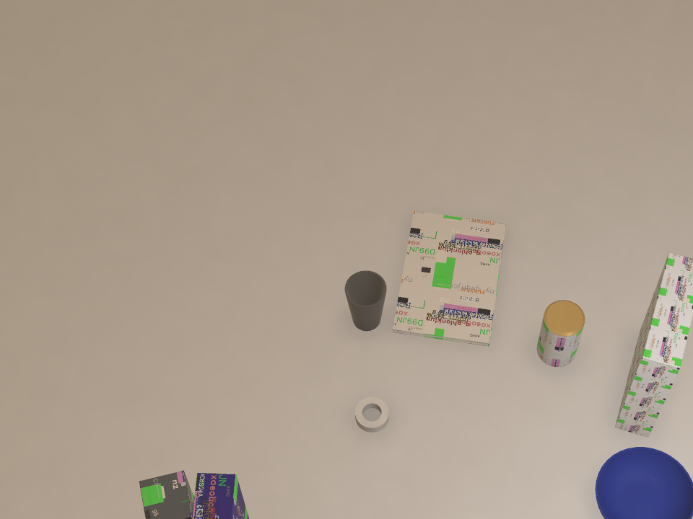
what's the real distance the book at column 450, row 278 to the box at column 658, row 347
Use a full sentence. From the book at column 450, row 278 to the box at column 658, row 347 it is 0.46 m.
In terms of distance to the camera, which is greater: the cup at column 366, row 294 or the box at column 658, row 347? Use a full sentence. Between the cup at column 366, row 294 and the box at column 658, row 347, the greater distance from the camera belongs to the cup.
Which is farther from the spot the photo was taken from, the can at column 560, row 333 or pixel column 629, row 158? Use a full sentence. Of the pair the can at column 560, row 333 and pixel column 629, row 158, the one farther out is pixel column 629, row 158.
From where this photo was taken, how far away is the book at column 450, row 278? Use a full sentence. The book at column 450, row 278 sits 2.20 m from the camera.
